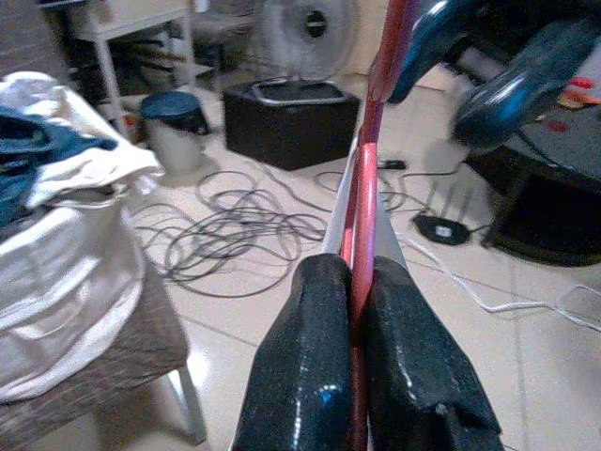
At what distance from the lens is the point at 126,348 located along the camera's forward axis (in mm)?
605

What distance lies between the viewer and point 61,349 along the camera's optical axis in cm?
53.9

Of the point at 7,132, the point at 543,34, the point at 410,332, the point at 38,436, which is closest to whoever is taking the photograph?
the point at 410,332

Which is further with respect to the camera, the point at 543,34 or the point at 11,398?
the point at 11,398

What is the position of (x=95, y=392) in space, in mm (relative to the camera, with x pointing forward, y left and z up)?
(566, 313, -247)

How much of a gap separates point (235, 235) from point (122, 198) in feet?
2.91

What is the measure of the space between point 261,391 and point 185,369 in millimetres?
690

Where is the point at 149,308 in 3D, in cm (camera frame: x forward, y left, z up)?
(66.6, 27.1, -14.3)

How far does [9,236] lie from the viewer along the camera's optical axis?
0.42 meters

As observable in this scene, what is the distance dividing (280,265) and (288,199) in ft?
1.20

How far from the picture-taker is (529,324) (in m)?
1.26

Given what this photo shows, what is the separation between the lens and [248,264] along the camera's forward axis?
1.28m

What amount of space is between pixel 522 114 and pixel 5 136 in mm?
541

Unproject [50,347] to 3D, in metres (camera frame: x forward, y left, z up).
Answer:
(0.517, 0.348, -0.164)

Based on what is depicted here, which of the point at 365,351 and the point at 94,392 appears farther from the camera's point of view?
the point at 94,392

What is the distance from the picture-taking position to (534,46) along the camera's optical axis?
123mm

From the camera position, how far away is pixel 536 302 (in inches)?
52.67

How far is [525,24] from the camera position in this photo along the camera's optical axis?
14.0cm

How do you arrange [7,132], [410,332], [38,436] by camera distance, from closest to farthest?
[410,332] → [7,132] → [38,436]

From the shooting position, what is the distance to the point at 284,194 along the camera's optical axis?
1.59 meters

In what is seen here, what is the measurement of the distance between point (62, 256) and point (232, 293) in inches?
28.83

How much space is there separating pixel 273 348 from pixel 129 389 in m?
0.64

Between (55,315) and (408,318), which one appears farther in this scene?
(55,315)
